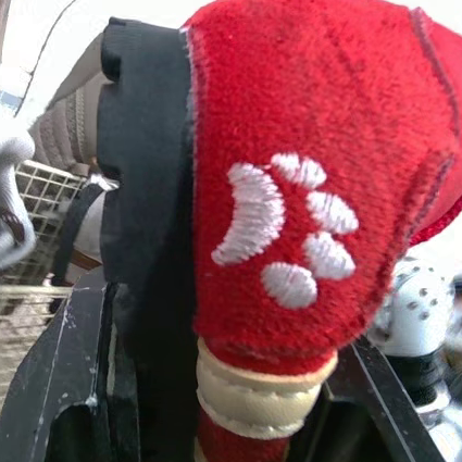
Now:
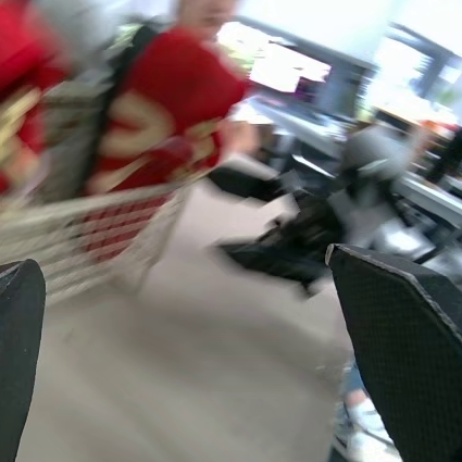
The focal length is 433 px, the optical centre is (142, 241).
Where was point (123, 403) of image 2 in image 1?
out of view
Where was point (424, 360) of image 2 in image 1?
on the gripper
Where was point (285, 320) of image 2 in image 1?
out of view
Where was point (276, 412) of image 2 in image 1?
out of view
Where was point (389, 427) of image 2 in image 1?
on the gripper
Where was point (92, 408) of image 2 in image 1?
out of view
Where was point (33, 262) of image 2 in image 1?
on the gripper
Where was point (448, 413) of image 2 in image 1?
on the gripper
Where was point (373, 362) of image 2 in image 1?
on the gripper
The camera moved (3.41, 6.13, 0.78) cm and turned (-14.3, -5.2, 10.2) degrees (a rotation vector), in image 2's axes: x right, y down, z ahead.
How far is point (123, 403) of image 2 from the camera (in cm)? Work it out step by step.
Same point in image 1: out of view, so can't triangulate
Estimated depth: about 23.6 cm
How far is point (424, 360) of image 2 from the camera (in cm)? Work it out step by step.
Same point in image 1: it moves with the camera, so can't triangulate
Estimated depth: about 6.7 cm
